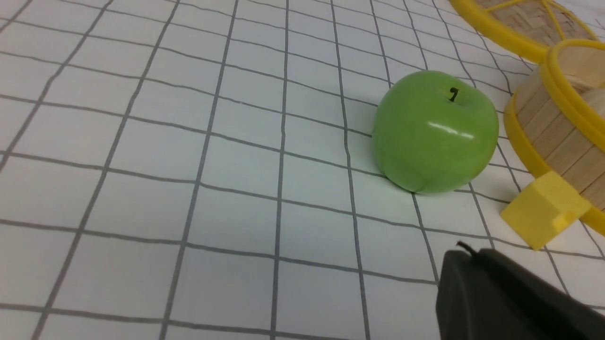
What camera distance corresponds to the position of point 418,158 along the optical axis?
0.254 meters

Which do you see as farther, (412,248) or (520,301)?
(412,248)

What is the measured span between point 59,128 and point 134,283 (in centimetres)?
10.6

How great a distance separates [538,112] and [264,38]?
0.763 ft

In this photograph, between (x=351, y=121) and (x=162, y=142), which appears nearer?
(x=162, y=142)

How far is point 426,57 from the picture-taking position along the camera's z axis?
1.400ft

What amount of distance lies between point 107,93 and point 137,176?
70mm

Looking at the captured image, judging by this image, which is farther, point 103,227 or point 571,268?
point 571,268

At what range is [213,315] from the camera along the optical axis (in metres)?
0.192

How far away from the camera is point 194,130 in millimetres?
267

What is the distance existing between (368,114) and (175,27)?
0.541ft

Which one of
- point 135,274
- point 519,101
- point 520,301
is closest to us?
point 520,301

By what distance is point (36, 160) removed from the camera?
0.220 m

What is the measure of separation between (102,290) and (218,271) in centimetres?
5.1

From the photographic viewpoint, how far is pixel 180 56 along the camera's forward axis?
1.024 ft

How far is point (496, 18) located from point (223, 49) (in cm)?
35.2

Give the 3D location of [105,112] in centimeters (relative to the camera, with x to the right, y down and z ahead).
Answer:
(-11.9, -3.8, 25.6)

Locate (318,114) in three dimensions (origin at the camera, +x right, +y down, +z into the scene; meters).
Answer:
(0.010, -0.045, 0.314)

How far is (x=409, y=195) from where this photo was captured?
0.286m

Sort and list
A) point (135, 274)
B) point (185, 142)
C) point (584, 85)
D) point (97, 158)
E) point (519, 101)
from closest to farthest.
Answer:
point (135, 274) < point (97, 158) < point (185, 142) < point (519, 101) < point (584, 85)

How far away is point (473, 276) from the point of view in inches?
3.92

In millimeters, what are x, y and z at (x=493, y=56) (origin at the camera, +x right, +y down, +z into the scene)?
(209, -132, 475)

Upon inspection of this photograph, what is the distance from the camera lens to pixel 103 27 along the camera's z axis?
12.15 inches
